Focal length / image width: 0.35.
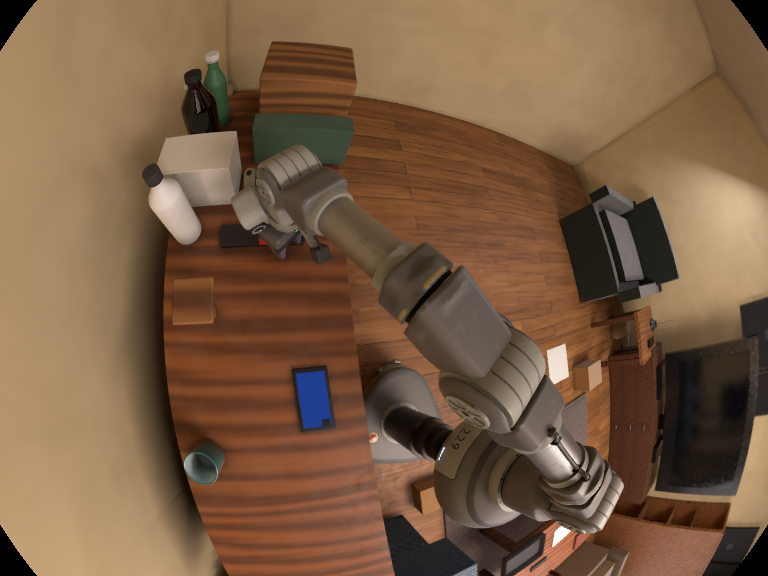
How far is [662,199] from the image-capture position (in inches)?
71.50

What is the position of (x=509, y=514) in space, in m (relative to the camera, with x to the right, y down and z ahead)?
(0.283, 0.512, 0.416)

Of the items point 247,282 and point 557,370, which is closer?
point 247,282

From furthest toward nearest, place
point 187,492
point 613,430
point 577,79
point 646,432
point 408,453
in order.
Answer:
point 613,430, point 646,432, point 577,79, point 408,453, point 187,492

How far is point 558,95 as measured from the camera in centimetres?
176.2

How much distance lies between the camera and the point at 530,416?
224mm

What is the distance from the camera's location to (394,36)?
1.299 metres

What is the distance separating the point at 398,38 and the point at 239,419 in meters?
2.201

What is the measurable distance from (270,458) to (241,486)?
9.6 cm

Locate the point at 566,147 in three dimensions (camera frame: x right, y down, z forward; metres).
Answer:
(2.296, -1.768, 2.561)

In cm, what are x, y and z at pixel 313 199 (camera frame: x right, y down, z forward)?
(-7.2, -9.0, 26.2)

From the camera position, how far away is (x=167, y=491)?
1.650 ft

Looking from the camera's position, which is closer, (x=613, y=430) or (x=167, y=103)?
(x=167, y=103)

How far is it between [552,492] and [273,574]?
24.27 inches

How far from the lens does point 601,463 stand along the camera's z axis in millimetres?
237

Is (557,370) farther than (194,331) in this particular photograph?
Yes

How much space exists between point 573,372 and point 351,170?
244.5cm

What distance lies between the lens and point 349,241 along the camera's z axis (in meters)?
0.259

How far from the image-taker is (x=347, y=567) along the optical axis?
0.392 metres

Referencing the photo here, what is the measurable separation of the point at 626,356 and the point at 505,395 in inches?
122.91

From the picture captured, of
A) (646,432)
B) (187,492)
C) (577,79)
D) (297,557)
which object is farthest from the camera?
(646,432)

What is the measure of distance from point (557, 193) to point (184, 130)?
3.344 meters

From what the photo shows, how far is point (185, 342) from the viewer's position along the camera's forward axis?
0.422 m
